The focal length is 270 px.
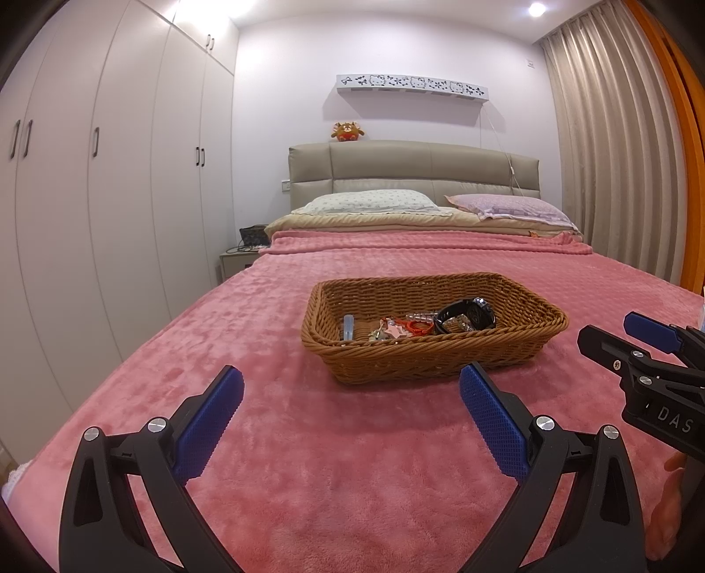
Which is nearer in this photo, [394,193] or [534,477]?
[534,477]

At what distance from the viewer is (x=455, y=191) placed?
5.378 ft

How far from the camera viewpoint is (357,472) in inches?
6.26

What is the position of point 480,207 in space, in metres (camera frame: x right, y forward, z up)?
(0.640, 1.209, 0.421)

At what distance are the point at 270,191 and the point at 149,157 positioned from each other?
105.4 centimetres

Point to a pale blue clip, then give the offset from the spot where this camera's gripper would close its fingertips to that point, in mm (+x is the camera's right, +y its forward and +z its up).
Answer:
[348,327], offset (-5, 196, -8)

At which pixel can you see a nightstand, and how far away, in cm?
(240, 262), 167.9 cm

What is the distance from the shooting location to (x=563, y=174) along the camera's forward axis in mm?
1727

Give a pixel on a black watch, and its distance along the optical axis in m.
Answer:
[468, 310], 0.299 m

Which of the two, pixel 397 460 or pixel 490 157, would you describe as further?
pixel 490 157

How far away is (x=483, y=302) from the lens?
0.280 m

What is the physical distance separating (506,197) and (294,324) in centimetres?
141.5

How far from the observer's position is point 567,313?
37.4cm

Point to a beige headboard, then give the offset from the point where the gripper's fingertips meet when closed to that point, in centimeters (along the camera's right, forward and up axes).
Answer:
[414,169], offset (41.1, 152.0, 84.7)

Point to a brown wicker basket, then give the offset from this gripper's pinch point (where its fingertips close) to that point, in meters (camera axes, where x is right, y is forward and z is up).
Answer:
(422,361), offset (0.064, 0.107, -0.029)

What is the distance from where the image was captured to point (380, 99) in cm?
166.1

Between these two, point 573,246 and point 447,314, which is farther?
point 573,246

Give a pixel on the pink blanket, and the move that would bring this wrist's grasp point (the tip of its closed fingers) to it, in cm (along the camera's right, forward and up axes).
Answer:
(352, 462), offset (0.0, 3.8, -8.9)

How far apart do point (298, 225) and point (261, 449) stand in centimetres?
110.6

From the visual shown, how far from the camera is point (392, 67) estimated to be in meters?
1.562

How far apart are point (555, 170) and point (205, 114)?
2.832m

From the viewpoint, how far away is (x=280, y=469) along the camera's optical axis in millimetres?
160

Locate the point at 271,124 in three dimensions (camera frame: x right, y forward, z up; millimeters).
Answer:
(-624, 1726, 1280)
